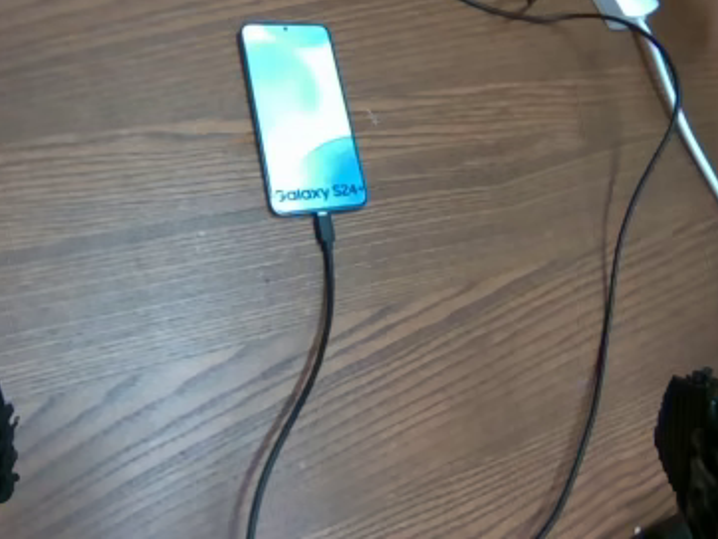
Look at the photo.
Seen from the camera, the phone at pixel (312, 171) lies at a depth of 47.6 centimeters.
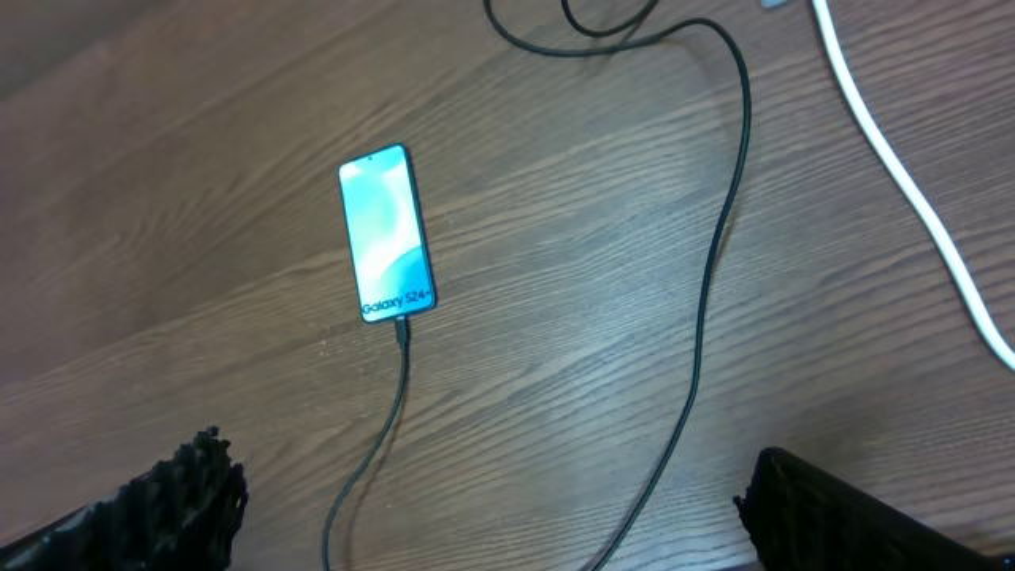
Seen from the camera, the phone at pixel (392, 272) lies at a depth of 47.0 centimeters.
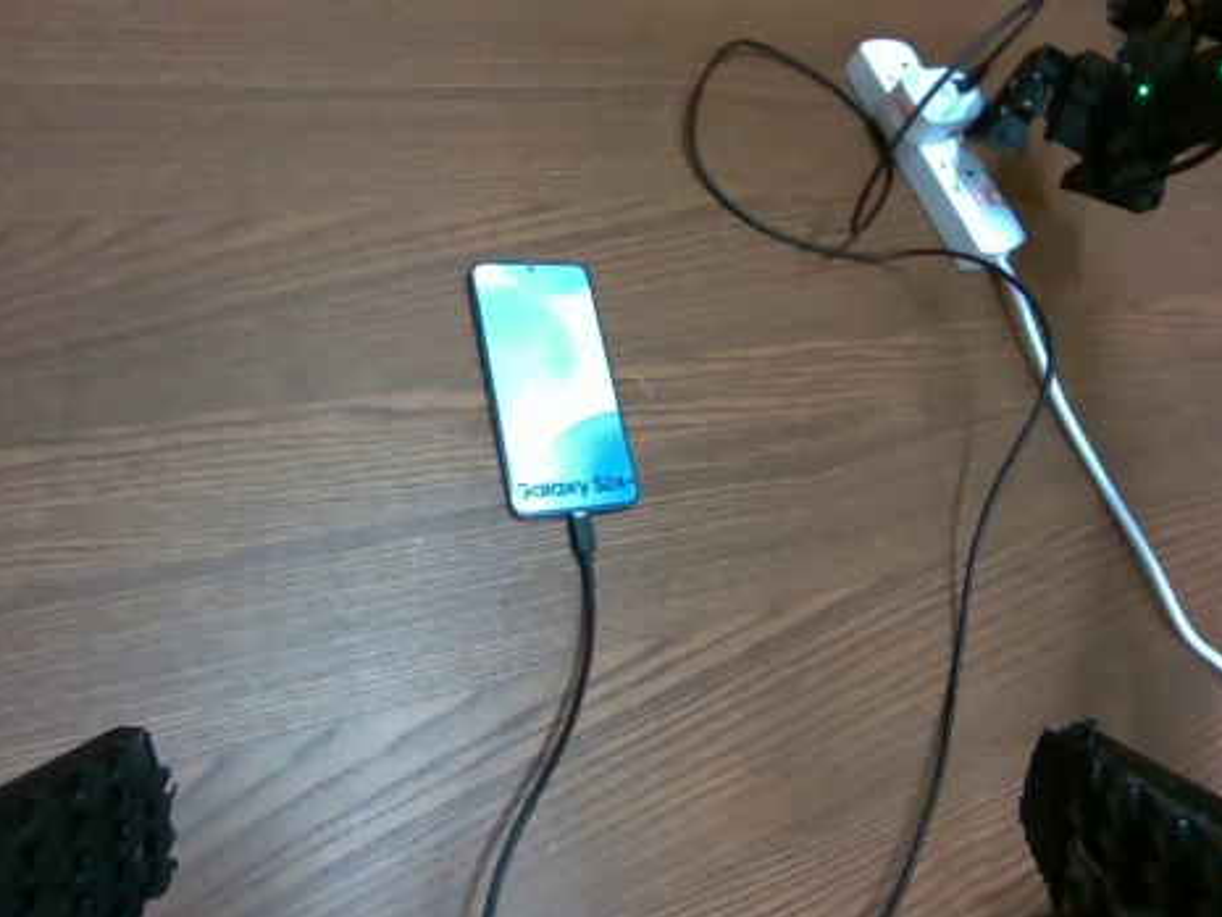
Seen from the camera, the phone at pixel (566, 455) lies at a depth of 47.6 centimeters.
